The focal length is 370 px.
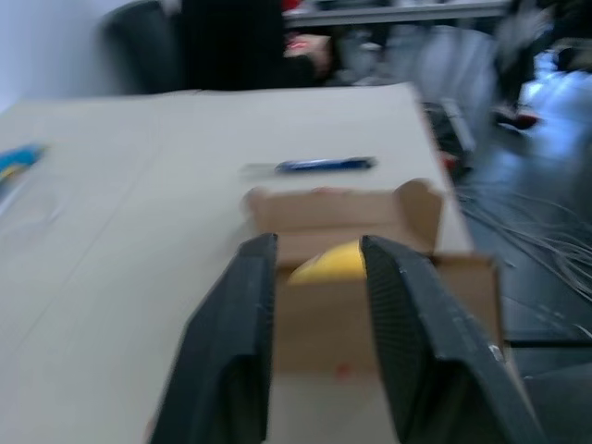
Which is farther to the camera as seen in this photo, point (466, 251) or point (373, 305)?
point (466, 251)

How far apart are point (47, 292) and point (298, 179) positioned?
0.30 m

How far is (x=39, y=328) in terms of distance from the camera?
32.6cm

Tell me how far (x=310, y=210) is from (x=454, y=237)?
14.9cm

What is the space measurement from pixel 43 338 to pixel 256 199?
241 millimetres

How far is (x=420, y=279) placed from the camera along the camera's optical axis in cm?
7.0

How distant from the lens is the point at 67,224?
17.33 inches

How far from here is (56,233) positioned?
428 mm

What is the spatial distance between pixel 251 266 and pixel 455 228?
348mm

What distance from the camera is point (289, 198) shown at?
40.9cm

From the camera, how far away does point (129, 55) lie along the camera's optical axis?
903mm

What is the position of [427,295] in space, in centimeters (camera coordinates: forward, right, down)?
(6.6, 2.4, 1.3)

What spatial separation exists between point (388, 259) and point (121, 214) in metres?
0.44

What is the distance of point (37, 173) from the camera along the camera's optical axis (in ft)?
1.75

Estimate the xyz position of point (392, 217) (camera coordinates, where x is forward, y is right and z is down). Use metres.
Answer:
(0.383, 0.102, -0.006)

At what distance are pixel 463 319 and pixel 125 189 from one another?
501mm

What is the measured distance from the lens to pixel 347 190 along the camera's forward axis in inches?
17.43

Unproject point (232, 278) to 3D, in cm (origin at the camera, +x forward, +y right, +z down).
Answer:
(7.2, -1.2, 1.1)

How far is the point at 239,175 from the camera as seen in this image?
1.594 ft
